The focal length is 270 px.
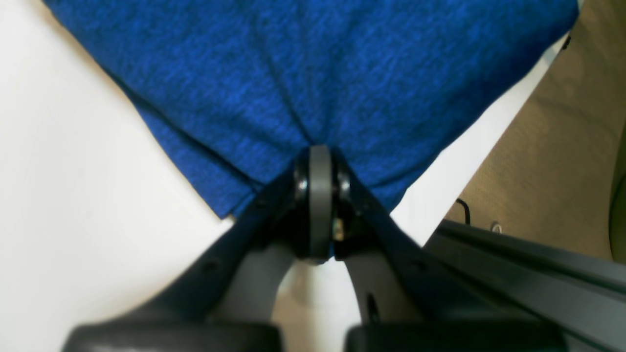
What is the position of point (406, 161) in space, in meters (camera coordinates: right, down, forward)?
(0.046, -0.009, 0.137)

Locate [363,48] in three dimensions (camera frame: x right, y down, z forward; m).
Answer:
(0.022, -0.064, 0.129)

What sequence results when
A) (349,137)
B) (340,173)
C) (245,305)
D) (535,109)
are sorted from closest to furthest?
(245,305), (340,173), (349,137), (535,109)

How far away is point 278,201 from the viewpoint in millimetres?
88

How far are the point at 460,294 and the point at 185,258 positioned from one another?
0.118m

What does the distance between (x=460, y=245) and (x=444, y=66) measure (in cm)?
15.8

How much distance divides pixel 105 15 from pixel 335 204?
0.124 meters

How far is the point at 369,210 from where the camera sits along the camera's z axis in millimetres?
82

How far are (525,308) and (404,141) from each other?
5.03 inches

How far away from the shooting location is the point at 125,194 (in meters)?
0.122

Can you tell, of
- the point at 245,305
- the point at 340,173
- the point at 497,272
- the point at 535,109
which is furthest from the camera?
the point at 535,109

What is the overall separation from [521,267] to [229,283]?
19.5 cm

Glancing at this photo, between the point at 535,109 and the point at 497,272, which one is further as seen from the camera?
the point at 535,109

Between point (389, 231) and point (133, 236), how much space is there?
11.7 cm

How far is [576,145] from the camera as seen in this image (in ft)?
3.432

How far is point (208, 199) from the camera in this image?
124 millimetres

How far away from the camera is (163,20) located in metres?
0.116

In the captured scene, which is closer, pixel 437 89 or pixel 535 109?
pixel 437 89

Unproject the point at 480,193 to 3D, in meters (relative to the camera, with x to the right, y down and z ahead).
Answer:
(0.604, 0.054, 0.987)

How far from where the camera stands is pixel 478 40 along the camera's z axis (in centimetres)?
13.5

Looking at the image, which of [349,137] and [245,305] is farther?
[349,137]

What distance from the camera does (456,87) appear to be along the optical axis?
137mm

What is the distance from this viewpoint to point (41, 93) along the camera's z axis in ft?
0.374
